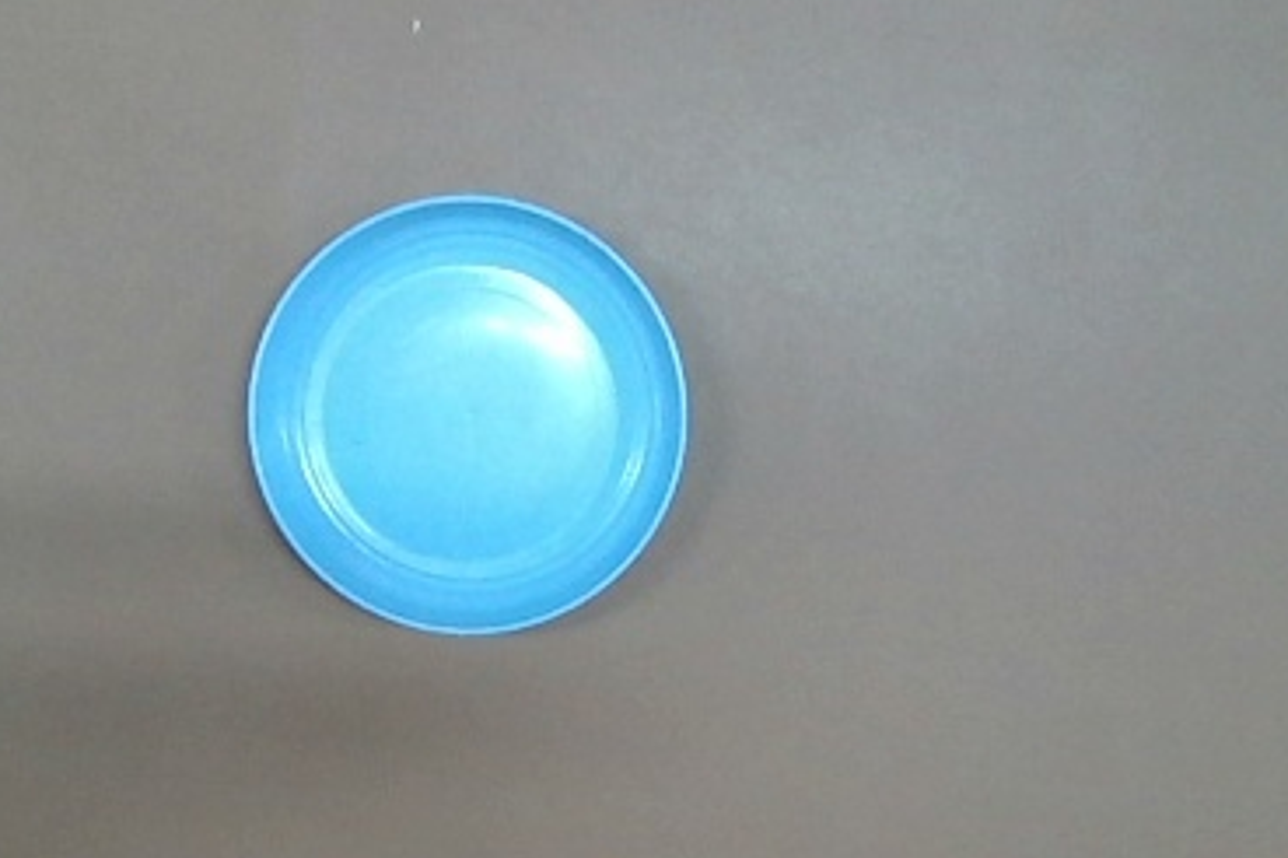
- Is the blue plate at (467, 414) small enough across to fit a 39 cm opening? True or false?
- True.
